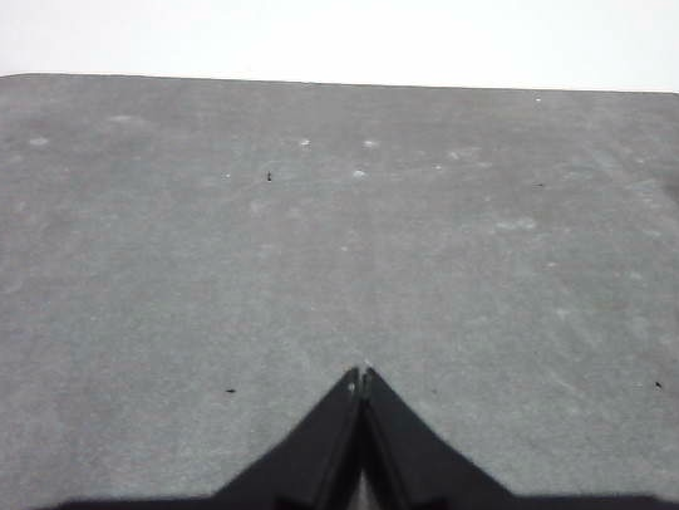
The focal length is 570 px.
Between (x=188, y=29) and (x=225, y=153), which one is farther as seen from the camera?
(x=188, y=29)

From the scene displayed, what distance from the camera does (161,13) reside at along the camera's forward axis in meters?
0.67

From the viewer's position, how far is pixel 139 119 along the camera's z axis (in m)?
0.58

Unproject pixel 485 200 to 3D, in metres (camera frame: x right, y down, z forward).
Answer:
(0.119, -0.045, 0.462)

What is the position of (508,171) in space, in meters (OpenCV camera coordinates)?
(0.152, -0.075, 0.511)

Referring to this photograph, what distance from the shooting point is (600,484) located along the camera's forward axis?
238 mm

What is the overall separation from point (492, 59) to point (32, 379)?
24.42 inches

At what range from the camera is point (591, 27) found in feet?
2.25

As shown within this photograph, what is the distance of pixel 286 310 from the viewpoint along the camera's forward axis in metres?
0.33

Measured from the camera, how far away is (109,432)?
0.26 metres

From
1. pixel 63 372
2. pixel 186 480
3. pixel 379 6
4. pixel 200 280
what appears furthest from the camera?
pixel 379 6

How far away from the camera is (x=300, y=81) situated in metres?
0.72

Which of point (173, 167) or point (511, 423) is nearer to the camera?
point (511, 423)

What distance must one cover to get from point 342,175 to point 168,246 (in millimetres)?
169

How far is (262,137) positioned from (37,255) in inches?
9.79

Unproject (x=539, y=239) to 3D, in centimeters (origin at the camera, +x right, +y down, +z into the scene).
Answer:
(14.5, -1.1, 41.1)

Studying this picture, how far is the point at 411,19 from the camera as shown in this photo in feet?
2.23

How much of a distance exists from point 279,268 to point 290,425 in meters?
0.13

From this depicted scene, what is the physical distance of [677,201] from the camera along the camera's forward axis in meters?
0.47

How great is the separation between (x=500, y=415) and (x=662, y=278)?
0.18 m

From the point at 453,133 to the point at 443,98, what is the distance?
0.377 feet

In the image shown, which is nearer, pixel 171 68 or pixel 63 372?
pixel 63 372

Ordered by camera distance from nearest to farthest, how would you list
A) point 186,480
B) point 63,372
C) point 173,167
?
point 186,480, point 63,372, point 173,167
